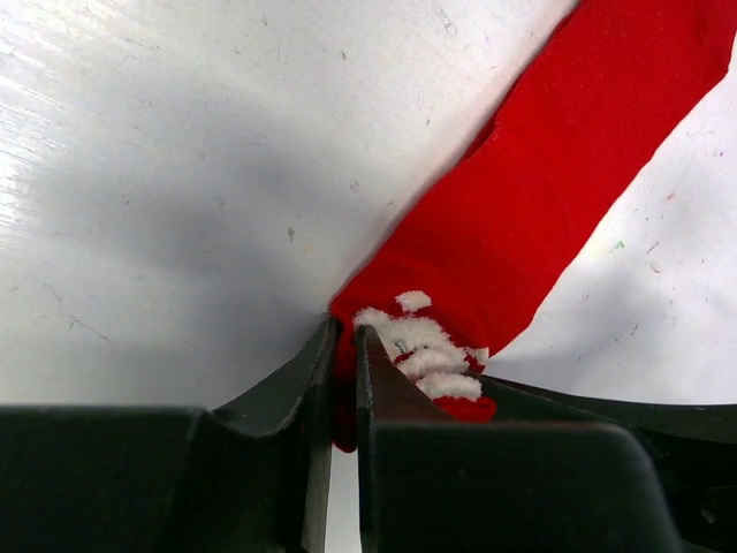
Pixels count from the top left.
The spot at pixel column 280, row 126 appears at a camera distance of 121 millimetres.
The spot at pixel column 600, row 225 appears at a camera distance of 208 millimetres.
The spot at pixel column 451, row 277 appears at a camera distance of 164 millimetres.
